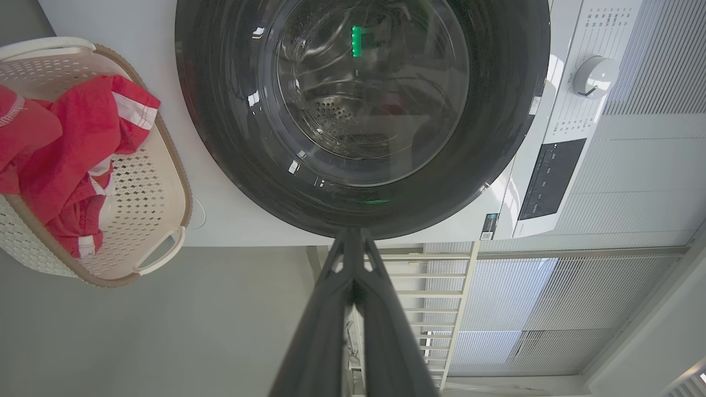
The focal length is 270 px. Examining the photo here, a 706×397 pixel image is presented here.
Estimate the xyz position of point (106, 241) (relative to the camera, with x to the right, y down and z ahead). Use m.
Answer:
(-0.425, 0.050, 0.435)

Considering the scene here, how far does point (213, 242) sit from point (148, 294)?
0.171 m

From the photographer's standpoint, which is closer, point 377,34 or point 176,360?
point 377,34

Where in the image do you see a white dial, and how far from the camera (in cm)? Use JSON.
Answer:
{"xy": [593, 76], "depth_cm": 36.4}

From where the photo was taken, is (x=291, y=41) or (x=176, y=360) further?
(x=176, y=360)

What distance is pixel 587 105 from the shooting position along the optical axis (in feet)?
1.331

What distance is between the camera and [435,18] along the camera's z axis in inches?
13.03

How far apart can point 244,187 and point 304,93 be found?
18.3 centimetres

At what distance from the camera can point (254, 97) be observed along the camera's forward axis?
0.396m

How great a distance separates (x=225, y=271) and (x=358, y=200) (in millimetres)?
602

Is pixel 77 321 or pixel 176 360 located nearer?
pixel 77 321

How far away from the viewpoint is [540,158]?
1.488 ft

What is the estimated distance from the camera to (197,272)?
0.717 m

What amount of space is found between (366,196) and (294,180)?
0.128 m

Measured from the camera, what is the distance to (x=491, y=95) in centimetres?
35.7

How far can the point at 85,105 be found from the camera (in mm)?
334

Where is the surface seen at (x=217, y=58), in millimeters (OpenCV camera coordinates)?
(-186, -206, 347)

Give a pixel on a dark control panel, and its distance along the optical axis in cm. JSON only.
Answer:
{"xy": [551, 176], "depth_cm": 47.7}

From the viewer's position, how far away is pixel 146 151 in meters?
0.450
